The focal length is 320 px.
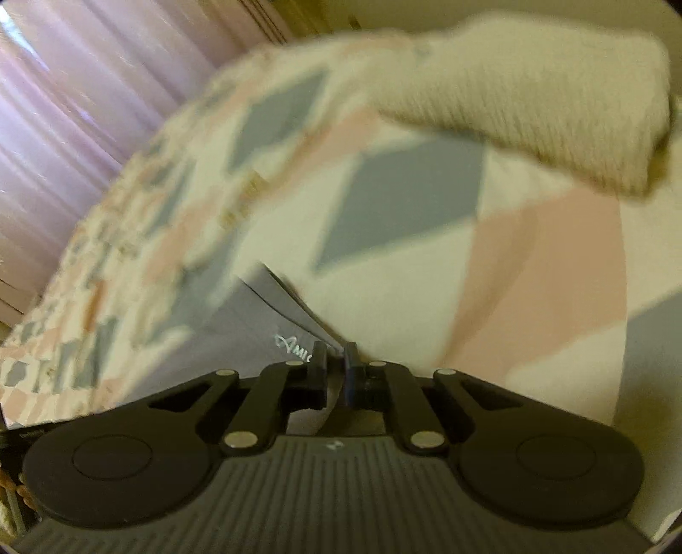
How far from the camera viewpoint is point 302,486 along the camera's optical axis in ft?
0.152

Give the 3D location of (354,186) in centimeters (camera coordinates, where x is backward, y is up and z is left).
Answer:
(-26.8, 7.6, -1.3)

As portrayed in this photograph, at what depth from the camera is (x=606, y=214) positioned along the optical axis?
0.502 ft

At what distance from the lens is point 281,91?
1.327 ft

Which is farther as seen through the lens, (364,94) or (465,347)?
(364,94)

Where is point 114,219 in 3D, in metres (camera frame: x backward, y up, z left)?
(-0.683, 0.146, 0.598)

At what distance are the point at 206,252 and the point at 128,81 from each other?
1554 mm

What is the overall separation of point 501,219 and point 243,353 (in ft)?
0.627

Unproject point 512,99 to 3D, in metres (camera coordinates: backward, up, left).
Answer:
(-0.166, 0.117, -0.117)

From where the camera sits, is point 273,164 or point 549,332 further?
point 273,164

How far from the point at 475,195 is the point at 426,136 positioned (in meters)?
0.089

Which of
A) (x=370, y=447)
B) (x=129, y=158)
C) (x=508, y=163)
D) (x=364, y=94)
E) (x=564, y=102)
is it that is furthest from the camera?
(x=129, y=158)

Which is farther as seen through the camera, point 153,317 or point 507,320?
point 153,317

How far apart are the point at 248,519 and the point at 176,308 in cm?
34.3

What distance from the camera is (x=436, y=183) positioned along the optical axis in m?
0.233

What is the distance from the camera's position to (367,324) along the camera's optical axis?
20.6 centimetres

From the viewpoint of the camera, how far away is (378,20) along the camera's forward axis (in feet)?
4.284

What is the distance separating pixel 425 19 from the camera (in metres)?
1.104

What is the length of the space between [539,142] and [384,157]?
14.1cm

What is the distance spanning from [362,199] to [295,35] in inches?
72.02

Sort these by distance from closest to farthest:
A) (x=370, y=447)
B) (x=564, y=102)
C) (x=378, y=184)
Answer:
(x=370, y=447)
(x=564, y=102)
(x=378, y=184)

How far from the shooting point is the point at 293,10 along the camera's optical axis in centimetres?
133.5

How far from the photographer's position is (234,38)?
1.324 meters
